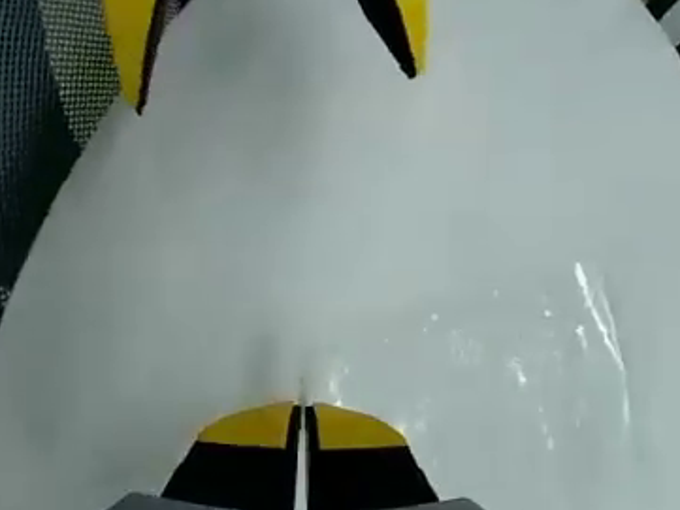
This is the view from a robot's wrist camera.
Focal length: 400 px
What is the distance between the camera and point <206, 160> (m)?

0.168m.

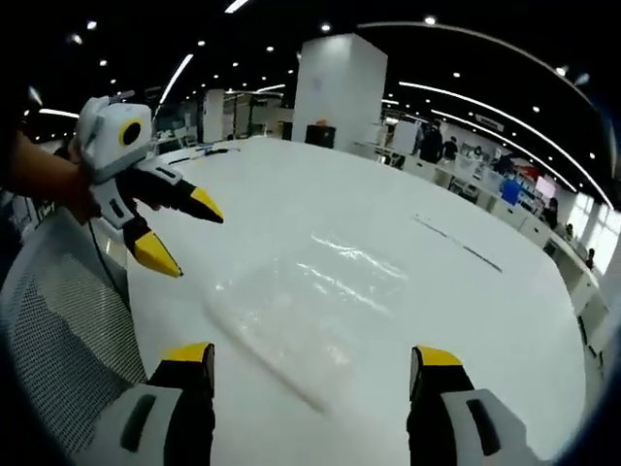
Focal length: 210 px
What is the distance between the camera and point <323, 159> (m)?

0.946m.

